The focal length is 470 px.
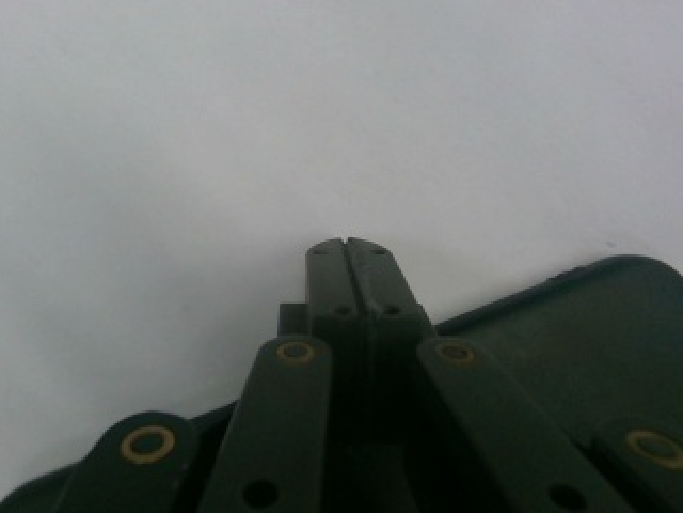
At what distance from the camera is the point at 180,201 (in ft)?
0.373

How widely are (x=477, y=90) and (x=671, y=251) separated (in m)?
0.062

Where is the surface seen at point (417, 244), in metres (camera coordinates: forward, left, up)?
(0.116, -0.018, 0.003)

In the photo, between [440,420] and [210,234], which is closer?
[440,420]

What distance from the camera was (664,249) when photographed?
0.393 ft

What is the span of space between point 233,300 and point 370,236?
0.037 metres

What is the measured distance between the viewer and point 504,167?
120 mm

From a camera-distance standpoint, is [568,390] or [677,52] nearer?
[568,390]

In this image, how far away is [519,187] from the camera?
0.393ft

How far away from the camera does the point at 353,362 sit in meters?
0.076

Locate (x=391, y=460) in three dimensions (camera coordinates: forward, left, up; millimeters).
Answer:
(86, -9, -37)

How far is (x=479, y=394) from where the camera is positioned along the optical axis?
64 millimetres

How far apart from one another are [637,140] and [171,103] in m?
0.119

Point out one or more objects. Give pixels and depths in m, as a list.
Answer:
- white worktop (116, 161): 0.114 m

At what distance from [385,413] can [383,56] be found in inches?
3.55

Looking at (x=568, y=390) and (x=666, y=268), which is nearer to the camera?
(x=568, y=390)

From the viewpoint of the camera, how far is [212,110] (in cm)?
11.7

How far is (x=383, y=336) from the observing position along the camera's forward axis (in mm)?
76
